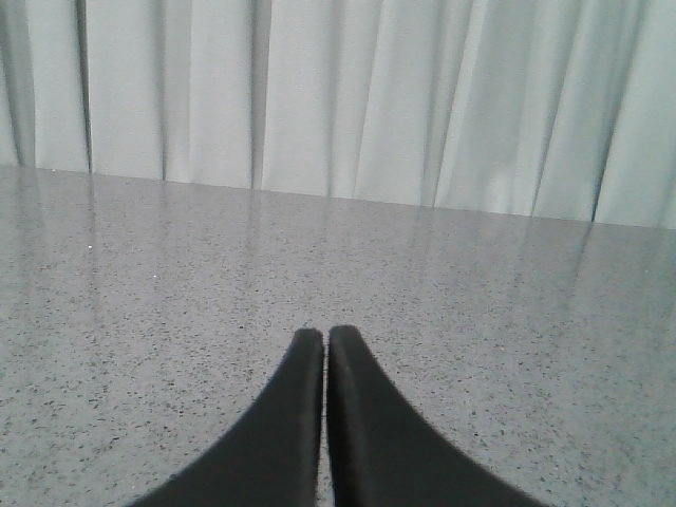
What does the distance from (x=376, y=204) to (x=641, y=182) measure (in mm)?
382

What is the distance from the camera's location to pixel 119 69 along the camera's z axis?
0.739 meters

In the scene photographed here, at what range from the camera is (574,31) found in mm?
701

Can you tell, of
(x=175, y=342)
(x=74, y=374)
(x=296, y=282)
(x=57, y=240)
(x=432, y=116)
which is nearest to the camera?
(x=74, y=374)

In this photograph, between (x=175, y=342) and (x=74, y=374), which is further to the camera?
(x=175, y=342)

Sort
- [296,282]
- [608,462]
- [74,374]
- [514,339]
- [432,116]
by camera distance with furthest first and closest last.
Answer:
1. [432,116]
2. [296,282]
3. [514,339]
4. [74,374]
5. [608,462]

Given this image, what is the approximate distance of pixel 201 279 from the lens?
463mm

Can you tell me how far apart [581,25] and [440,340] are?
1.718 ft

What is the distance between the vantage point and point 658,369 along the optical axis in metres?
0.386

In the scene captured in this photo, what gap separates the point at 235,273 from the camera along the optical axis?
482mm

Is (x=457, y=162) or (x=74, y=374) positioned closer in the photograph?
(x=74, y=374)

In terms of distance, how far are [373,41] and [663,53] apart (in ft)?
1.267

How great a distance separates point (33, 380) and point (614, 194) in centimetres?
76.1

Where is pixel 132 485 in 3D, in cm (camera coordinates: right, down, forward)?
(-8.9, 11.9, 24.6)

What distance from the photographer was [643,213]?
769mm

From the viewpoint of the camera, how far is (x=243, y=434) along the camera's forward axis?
0.074 meters

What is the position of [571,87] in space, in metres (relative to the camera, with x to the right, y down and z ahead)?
(0.341, -0.197, 0.715)

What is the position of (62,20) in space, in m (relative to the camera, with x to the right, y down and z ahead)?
(-0.360, -0.291, 0.727)

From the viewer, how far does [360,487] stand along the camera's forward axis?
61 mm

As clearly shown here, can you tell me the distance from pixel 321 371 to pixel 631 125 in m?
0.784

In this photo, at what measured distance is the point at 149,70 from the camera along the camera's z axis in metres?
0.746

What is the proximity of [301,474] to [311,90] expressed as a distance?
0.709m

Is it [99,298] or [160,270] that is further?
[160,270]
